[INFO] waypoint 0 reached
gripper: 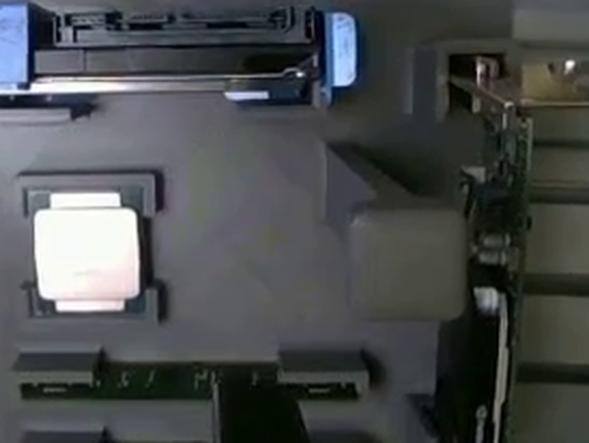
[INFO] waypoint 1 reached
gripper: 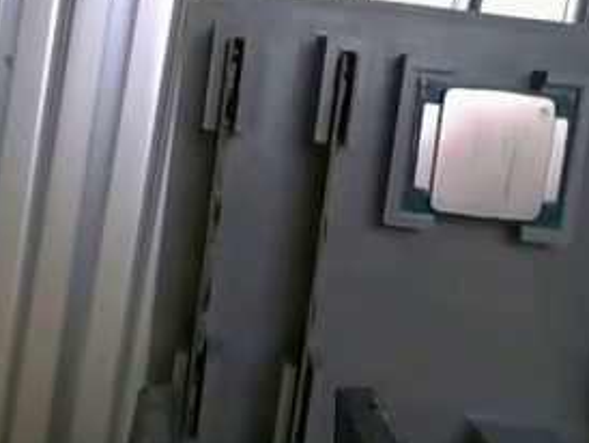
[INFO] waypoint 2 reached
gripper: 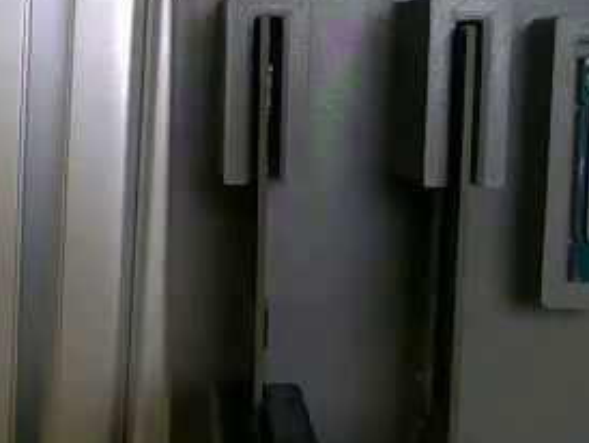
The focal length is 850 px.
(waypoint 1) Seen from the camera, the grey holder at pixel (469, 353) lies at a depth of 0.31 metres.
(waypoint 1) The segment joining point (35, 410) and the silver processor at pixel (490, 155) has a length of 0.19 metres.
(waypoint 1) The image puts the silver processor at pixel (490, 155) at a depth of 0.29 metres.
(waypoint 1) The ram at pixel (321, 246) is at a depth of 0.29 metres.
